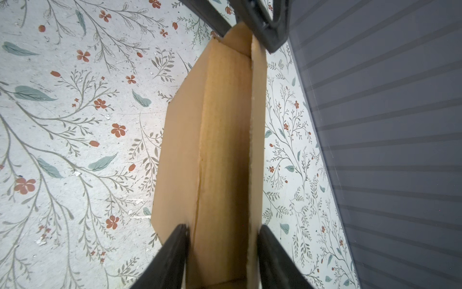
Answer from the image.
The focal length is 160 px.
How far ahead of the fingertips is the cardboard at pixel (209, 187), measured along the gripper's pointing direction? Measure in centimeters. ~1.3 centimeters
